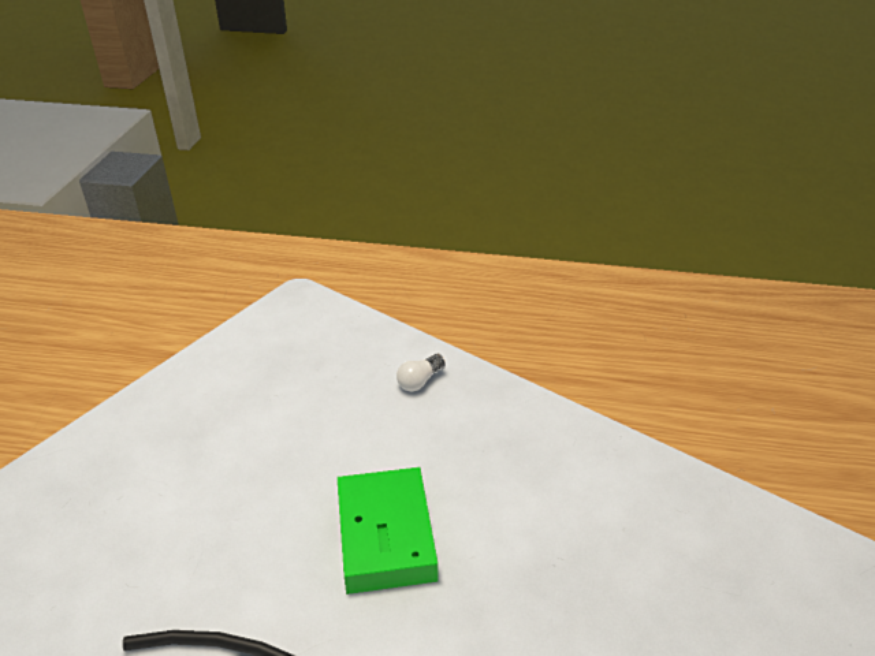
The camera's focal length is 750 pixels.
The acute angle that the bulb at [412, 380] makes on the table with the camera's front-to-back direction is 51°.
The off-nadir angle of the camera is 51°.
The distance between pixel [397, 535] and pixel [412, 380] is 4.7 in.
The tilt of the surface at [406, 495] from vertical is 90°.
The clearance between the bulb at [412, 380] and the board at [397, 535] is 2.9 in.
